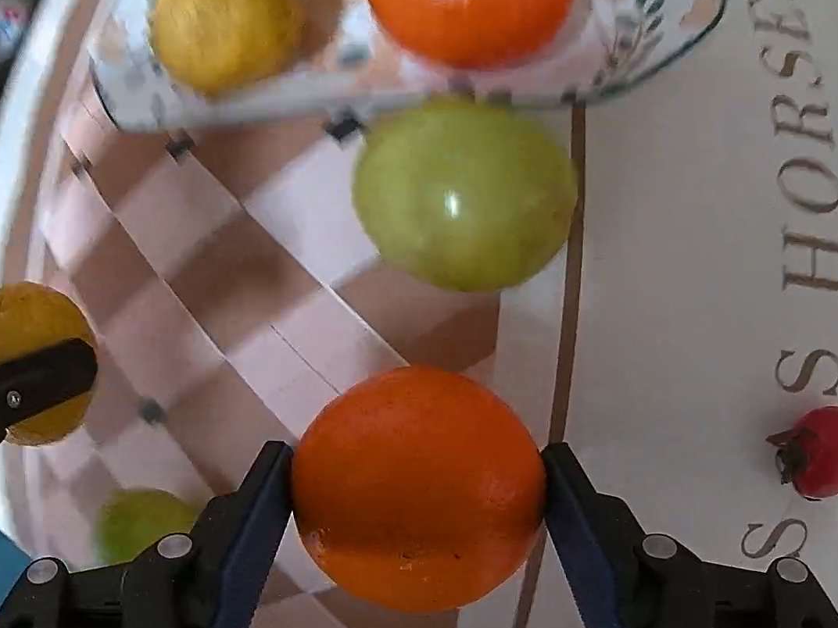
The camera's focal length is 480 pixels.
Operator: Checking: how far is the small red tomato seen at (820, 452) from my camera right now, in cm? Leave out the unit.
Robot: 10.0
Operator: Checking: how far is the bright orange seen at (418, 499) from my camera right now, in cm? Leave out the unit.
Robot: 8.6
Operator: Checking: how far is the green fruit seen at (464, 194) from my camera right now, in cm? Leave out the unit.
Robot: 10.5
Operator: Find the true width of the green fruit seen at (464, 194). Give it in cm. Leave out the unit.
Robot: 5.7
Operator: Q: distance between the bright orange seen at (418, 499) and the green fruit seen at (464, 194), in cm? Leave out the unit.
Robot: 6.5
